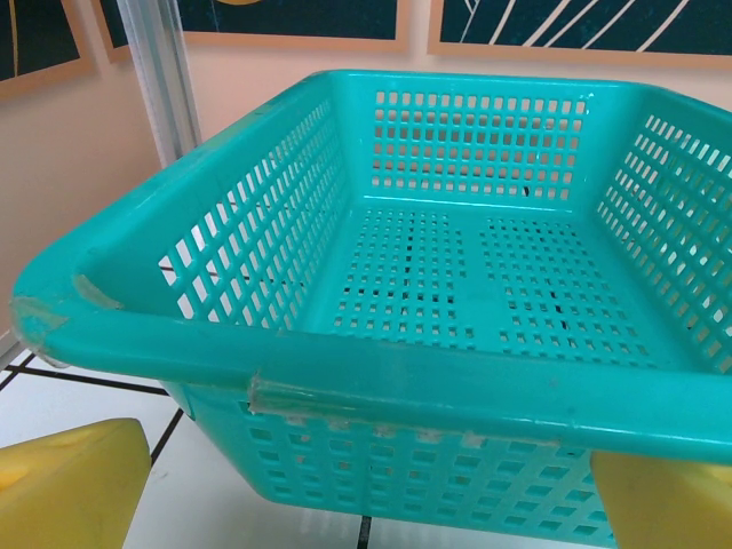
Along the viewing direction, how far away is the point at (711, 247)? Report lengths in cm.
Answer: Close to 22.7 cm.
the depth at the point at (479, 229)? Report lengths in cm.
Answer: I'd say 34.4 cm.
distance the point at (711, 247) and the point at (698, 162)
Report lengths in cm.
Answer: Roughly 5.1 cm.
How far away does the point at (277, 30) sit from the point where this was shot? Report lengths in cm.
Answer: It's roughly 43.8 cm from the lens.
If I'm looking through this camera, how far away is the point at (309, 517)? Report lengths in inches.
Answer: 7.0 in or so.
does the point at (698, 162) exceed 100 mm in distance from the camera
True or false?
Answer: True.
